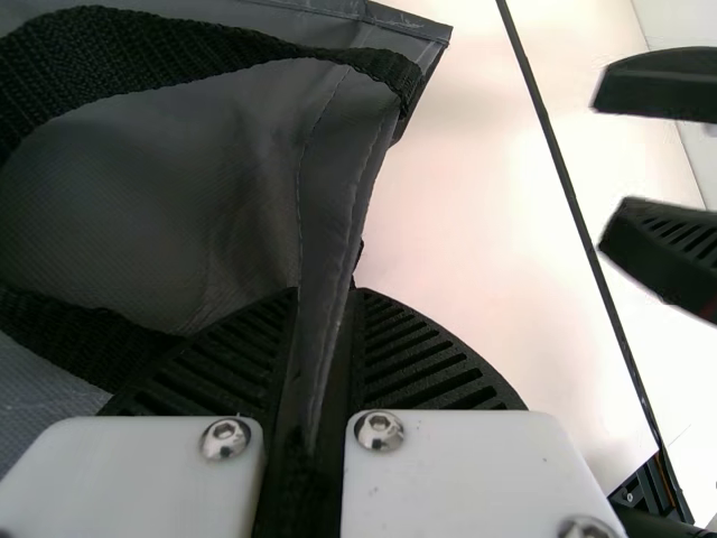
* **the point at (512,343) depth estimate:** 41 cm
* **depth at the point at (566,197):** 50 cm
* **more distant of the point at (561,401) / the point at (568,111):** the point at (568,111)
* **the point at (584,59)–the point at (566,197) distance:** 21 cm
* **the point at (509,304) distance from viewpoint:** 42 cm
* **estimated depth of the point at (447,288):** 39 cm
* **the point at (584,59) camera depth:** 57 cm
